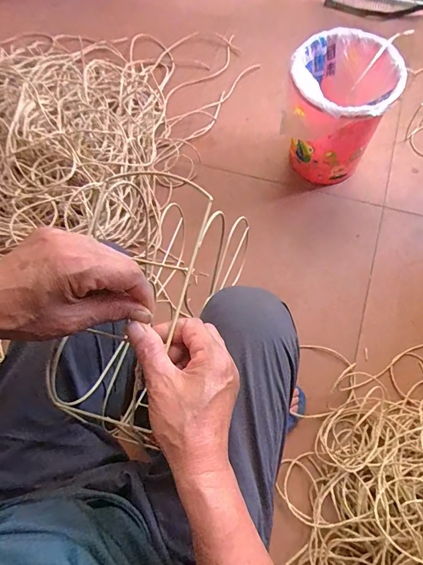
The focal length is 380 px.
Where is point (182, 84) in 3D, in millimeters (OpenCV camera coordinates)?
(-77, -570, 1190)

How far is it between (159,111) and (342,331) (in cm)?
77.9

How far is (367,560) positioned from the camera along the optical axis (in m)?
0.653

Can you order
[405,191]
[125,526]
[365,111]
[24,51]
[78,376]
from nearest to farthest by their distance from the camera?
[125,526], [78,376], [365,111], [405,191], [24,51]

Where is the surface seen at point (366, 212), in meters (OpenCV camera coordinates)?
(0.416, -0.184, 1.007)

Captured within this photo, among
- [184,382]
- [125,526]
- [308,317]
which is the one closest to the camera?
[184,382]

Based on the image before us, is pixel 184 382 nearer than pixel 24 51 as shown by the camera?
Yes

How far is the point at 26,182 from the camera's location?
0.943 metres

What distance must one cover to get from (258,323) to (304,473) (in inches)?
21.29

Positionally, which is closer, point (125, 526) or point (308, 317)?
point (125, 526)

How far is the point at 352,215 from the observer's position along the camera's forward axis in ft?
3.299

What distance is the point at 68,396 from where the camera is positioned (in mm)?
413

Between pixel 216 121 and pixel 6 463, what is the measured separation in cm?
99.1

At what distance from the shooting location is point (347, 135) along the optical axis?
892 millimetres

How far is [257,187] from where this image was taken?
1043 millimetres

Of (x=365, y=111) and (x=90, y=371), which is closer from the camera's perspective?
(x=90, y=371)

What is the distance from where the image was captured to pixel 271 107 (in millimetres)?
1120

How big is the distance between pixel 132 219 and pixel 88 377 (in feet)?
2.045

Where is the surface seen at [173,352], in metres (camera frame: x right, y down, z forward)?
(-0.034, 0.067, 0.357)

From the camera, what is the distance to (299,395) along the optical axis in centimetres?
81.5

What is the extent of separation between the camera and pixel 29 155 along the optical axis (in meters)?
0.930

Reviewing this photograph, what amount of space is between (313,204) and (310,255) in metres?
0.141

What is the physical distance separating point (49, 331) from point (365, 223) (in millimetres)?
891
